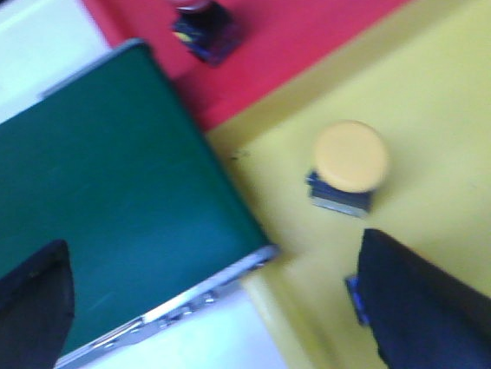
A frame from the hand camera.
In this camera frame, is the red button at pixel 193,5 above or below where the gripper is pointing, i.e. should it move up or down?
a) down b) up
b
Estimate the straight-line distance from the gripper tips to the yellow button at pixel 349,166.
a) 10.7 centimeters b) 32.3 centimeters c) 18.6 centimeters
a
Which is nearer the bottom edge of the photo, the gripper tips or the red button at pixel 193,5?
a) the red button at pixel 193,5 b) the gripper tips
b
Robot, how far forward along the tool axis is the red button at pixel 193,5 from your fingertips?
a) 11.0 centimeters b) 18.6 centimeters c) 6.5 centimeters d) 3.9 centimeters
b
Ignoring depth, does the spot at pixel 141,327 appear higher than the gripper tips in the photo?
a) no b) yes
a
